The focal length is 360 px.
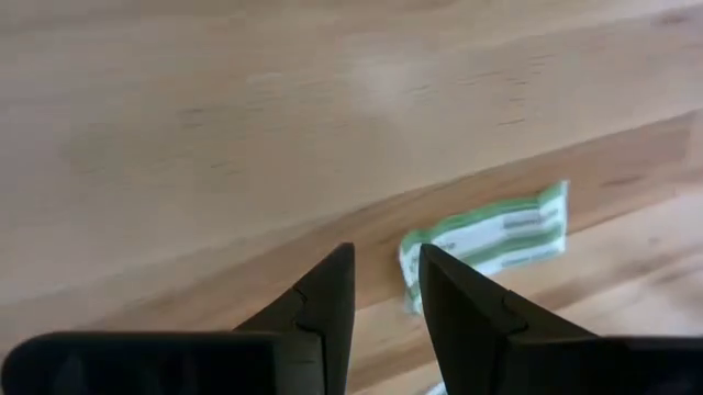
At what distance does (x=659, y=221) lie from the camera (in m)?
0.183

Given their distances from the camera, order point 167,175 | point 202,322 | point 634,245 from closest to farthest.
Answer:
point 167,175 < point 202,322 < point 634,245

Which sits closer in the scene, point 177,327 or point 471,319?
point 471,319

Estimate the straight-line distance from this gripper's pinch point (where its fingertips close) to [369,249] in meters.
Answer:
0.022

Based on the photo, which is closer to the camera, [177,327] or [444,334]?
[444,334]

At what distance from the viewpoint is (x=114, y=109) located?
0.090m

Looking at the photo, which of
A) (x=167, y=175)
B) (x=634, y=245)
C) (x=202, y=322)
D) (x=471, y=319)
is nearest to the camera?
(x=471, y=319)

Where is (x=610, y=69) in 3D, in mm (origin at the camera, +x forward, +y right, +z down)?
(136, 99, -51)

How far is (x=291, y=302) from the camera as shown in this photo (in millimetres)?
67

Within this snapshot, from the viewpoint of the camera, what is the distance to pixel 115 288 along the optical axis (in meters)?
0.107

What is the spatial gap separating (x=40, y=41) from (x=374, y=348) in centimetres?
14.6

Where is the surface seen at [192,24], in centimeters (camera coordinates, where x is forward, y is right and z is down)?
(8.9, -4.0, -4.4)

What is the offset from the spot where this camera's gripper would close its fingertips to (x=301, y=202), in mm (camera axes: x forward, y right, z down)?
(6, -27, -18)

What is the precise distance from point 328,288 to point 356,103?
0.198 feet

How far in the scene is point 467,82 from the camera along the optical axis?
0.119m

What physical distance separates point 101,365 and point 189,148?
0.075 metres

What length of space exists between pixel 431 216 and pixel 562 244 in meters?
0.076

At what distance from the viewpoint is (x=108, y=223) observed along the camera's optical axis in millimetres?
100

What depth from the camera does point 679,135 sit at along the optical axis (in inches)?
6.41

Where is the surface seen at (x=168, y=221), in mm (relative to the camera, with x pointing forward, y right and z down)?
(105, -55, 6)

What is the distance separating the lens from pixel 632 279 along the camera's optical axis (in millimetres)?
194

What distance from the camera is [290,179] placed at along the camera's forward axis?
0.112 meters

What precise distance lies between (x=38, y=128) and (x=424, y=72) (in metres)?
0.106

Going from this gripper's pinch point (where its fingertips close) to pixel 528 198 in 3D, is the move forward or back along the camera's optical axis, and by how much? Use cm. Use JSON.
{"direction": "forward", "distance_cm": 3.7}

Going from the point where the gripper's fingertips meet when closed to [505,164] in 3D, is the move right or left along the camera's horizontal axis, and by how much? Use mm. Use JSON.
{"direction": "right", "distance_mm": 49}

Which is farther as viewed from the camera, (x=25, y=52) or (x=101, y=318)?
(x=101, y=318)
